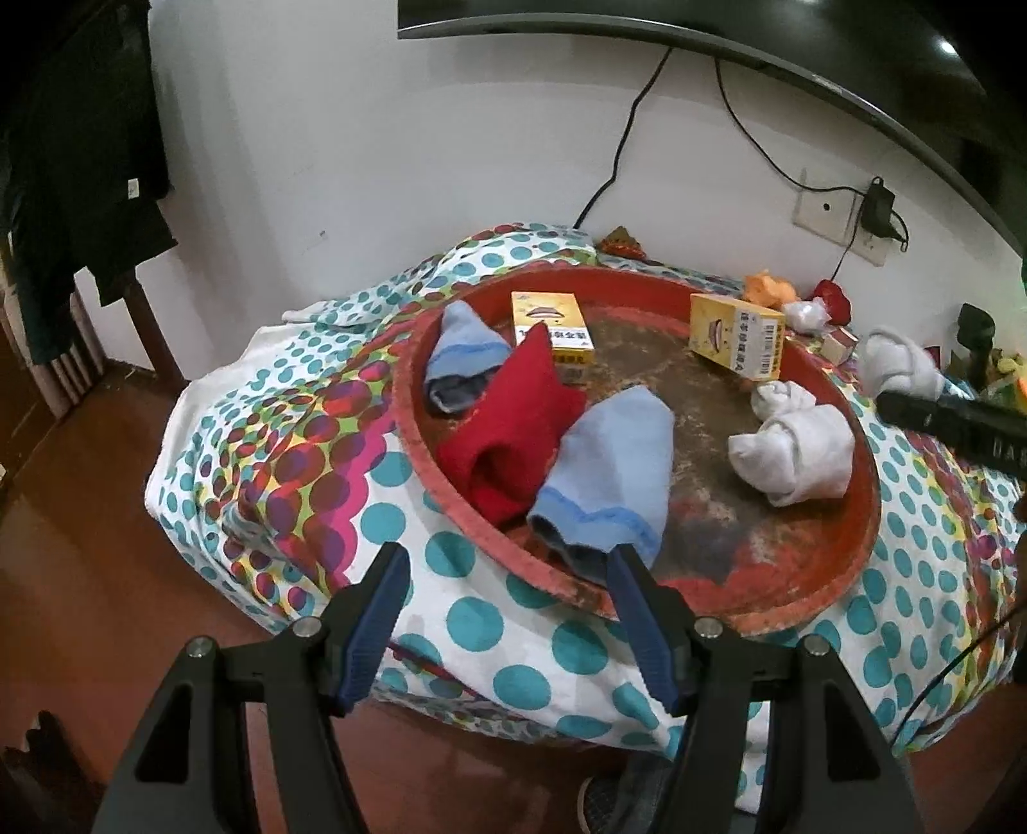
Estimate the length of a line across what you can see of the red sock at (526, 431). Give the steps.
Real span ≈ 4.5 cm
Endpoints: (482, 396), (556, 454)
Span in pixels = sqrt((556 - 482)^2 + (454 - 396)^2) = 94 px
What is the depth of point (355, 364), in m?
0.274
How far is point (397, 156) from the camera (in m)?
0.453
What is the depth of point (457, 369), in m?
0.219
